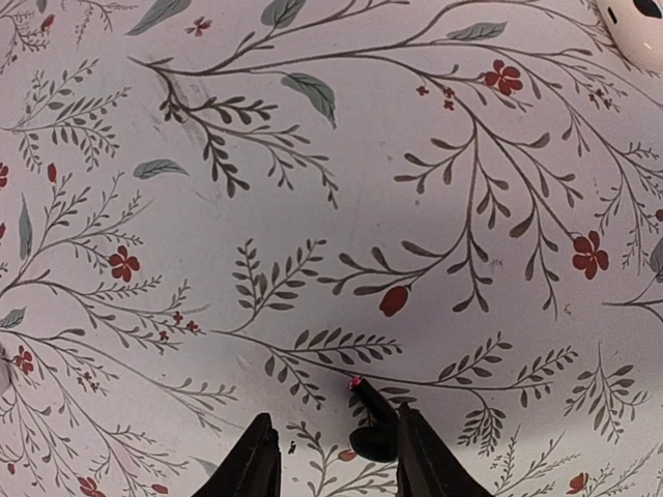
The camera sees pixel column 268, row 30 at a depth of 12.0 cm.
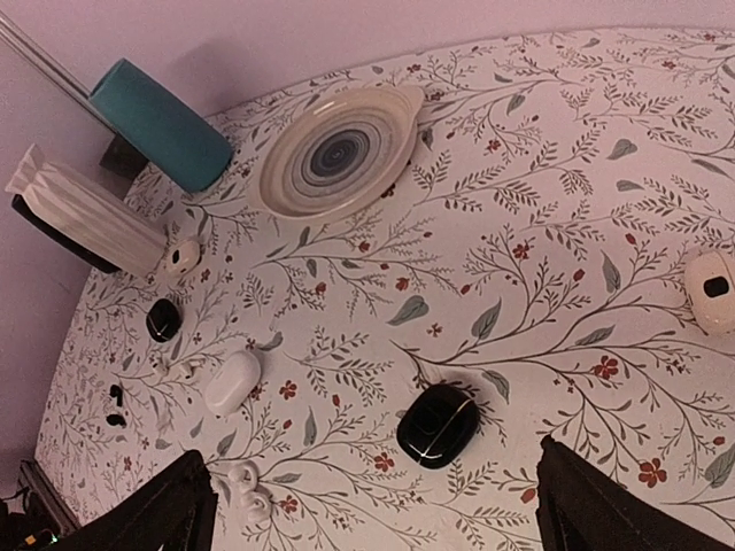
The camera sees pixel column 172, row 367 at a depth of 39.2 cm.
